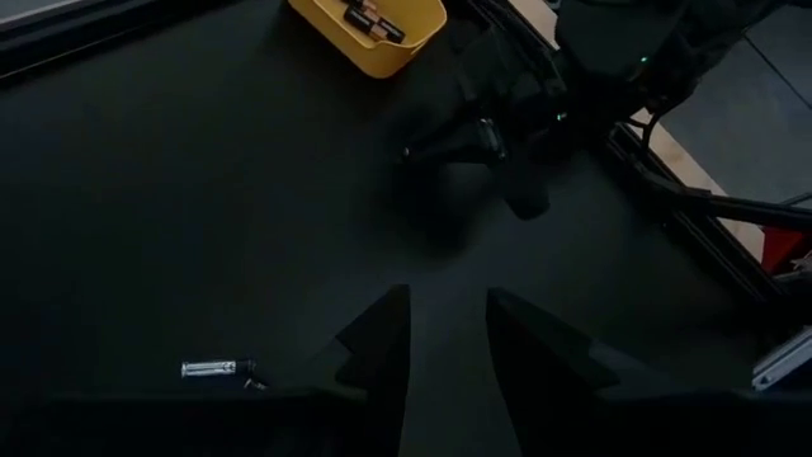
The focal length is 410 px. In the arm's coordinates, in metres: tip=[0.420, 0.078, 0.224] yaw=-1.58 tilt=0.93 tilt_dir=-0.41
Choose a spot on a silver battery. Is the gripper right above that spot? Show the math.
Silver battery: at (209, 370)
Spot straight below the gripper: (279, 391)
Offset right in the image ~ -0.046 m
Offset up in the image ~ 0.011 m
Image right, in the arm's axes = (cos(yaw), sin(yaw)) = (cos(-1.58), sin(-1.58)) = (-0.009, -1.000)
Image up, in the arm's axes = (-sin(yaw), cos(yaw)) = (1.000, -0.009)
Move = offset right * image right + offset up * image up = -0.046 * (-0.009, -1.000) + 0.011 * (1.000, -0.009) = (0.011, 0.046) m
New position = tip + move = (0.420, 0.078) + (0.011, 0.046) = (0.431, 0.124) m
Distance to move = sqrt(0.011**2 + 0.046**2) = 0.047 m
Lined up (within 0.02 m)? 0.047 >= 0.02, so no
